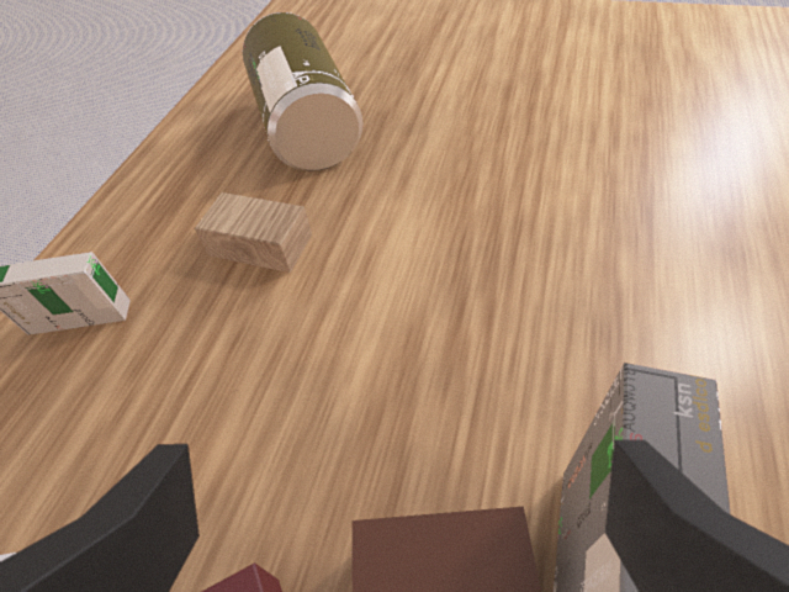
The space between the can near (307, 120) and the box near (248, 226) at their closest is 4.5 centimetres.
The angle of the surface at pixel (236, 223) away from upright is 90°.
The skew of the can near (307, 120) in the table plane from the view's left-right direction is 71°.
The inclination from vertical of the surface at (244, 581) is 90°.
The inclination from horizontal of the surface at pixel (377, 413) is 0°.
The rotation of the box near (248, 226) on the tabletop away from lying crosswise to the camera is 18°.
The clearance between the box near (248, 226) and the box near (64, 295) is 5.3 centimetres.
